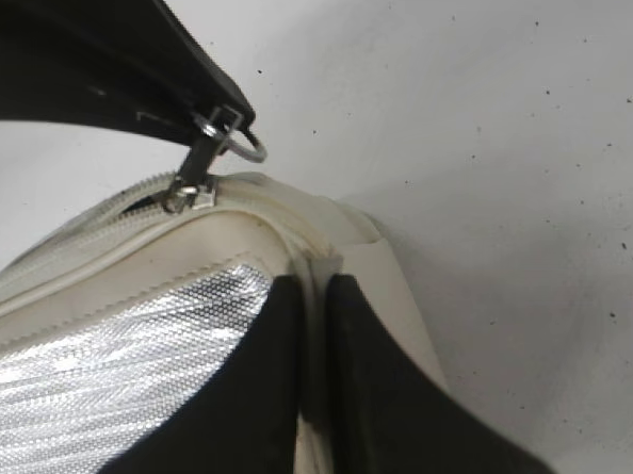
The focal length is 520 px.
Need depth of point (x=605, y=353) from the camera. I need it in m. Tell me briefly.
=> The depth of point (x=605, y=353) is 0.207 m.
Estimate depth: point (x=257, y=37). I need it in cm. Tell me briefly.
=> Looking through the camera, point (x=257, y=37) is about 24.6 cm away.
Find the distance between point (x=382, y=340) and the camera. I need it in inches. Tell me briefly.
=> Measured from the camera, point (x=382, y=340) is 3.6 in away.
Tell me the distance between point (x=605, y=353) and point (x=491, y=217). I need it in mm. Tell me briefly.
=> Point (x=491, y=217) lies at a distance from point (x=605, y=353) of about 67 mm.
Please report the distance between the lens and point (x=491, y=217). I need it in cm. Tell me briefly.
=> The camera sees point (x=491, y=217) at a depth of 21.7 cm.
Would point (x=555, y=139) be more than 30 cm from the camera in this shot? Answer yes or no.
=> No
